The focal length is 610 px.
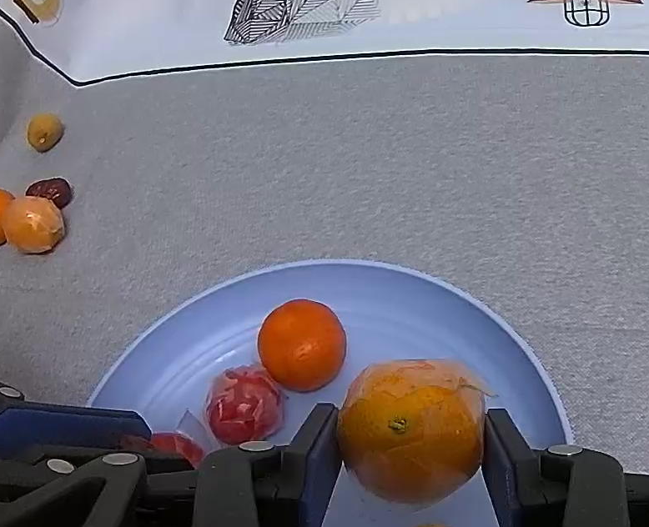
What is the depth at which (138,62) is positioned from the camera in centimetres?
49.0

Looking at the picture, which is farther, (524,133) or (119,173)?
(119,173)

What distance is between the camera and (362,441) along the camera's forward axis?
5.24 inches

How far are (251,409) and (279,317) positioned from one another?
0.135 ft

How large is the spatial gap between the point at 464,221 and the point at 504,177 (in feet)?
0.12

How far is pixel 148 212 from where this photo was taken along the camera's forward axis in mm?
365

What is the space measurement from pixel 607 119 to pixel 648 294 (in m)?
0.12

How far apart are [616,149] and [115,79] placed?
1.278ft

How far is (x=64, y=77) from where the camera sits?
1.607ft

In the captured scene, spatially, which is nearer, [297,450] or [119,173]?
[297,450]

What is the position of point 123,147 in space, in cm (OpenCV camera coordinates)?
(-14.2, -8.1, 41.8)

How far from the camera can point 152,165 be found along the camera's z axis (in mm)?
394

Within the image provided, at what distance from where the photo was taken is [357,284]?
268 millimetres

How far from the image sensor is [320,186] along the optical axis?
1.124 ft

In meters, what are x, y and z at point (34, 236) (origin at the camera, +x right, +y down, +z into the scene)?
(-0.178, -0.017, 0.353)

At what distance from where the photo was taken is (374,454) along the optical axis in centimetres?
13.1

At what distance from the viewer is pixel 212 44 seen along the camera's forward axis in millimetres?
476

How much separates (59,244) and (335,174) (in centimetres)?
17.9

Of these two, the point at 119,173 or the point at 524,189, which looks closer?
the point at 524,189

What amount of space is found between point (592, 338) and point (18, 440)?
0.22 metres

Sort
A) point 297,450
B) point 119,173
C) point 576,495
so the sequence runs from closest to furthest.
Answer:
1. point 576,495
2. point 297,450
3. point 119,173

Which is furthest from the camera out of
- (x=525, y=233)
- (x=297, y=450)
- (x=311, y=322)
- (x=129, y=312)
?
(x=129, y=312)

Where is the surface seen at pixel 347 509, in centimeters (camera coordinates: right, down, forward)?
(0.7, 9.2, 22.2)
